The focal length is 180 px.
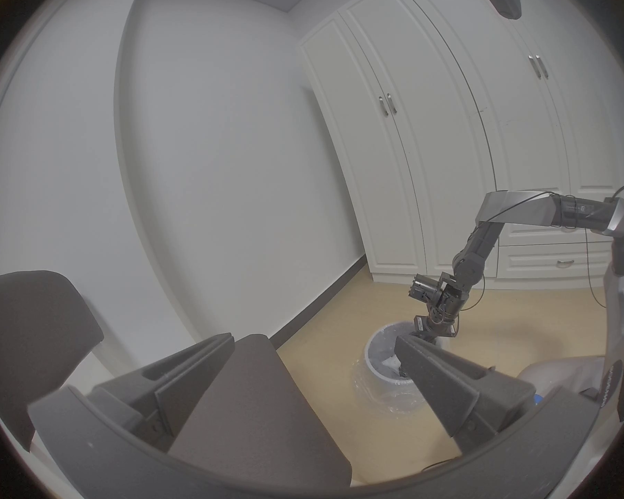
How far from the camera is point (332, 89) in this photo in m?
0.82

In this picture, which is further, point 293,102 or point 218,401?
point 293,102

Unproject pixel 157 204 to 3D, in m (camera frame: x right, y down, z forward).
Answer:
(-0.614, -0.180, 0.557)

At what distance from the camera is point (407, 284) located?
3.560 feet

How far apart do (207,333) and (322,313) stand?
691 millimetres

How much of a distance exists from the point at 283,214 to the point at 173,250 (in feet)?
1.92

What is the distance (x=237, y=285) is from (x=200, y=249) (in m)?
0.23

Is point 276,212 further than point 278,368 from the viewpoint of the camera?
Yes

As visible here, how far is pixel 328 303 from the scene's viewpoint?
1214 mm

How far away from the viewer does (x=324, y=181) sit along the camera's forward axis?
4.024ft

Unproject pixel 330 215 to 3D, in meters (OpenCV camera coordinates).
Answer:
(0.129, -0.242, 1.258)

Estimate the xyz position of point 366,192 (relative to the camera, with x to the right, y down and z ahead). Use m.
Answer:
(0.323, -0.342, 1.012)

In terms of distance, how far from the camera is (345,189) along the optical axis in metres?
1.40

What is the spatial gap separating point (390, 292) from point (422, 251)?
0.34 meters

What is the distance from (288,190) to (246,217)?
311 mm

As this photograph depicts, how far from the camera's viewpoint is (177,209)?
2.017 feet

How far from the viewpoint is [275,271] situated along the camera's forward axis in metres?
0.94

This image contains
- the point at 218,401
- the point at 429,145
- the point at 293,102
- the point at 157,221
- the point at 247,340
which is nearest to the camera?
the point at 218,401

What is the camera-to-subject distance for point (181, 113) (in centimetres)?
58.0

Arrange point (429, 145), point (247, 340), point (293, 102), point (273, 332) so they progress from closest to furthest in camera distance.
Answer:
1. point (247, 340)
2. point (429, 145)
3. point (273, 332)
4. point (293, 102)

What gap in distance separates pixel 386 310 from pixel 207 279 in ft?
3.07

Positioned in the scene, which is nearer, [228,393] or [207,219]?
[228,393]

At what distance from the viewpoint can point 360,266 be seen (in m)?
1.50
